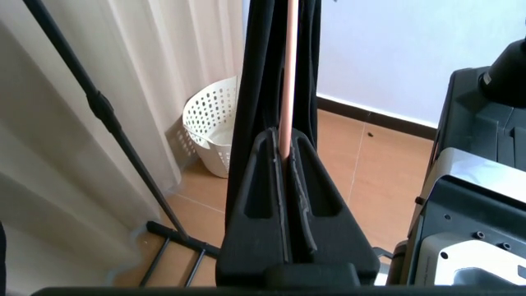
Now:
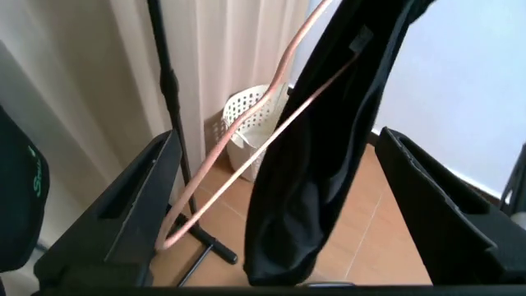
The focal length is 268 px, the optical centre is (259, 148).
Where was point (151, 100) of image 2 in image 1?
[98, 125]
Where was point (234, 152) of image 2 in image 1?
[204, 154]
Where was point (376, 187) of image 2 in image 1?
[350, 154]
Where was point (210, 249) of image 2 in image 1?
[204, 254]
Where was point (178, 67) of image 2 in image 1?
[115, 85]
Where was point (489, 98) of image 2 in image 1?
[431, 45]
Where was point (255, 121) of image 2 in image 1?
[219, 119]
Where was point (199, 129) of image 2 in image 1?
[160, 141]
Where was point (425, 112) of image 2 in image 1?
[378, 71]
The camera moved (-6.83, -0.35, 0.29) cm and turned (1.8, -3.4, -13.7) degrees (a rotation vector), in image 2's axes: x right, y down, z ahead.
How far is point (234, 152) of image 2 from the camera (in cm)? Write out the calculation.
Match in image 1: (204, 154)
Lens distortion: small
Without the rotation = (204, 154) rotated by (-1.8, 3.4, 13.7) degrees = (219, 151)
Disparity in x = 219 - 234 = -15 px
Pixels from centre = 219 - 259 = -40 px
Depth = (focal length * move right - pixels from centre * move ahead) / disparity = (268 * (-6.83) - (-40) * 0.29) / (-15) = (-1830.44 - (-11.6)) / (-15) = -1818.84 / (-15) = 121.3 cm
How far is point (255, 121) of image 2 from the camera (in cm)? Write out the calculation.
Match in image 1: (219, 119)
Lens distortion: small
Without the rotation = (219, 119) rotated by (-1.8, 3.4, 13.7) degrees = (242, 121)
Disparity in x = 242 - 255 = -13 px
Pixels from centre = 242 - 259 = -17 px
Depth = (focal length * move right - pixels from centre * move ahead) / disparity = (268 * (-6.83) - (-17) * 0.29) / (-13) = (-1830.44 - (-4.93)) / (-13) = -1825.51 / (-13) = 140.4 cm
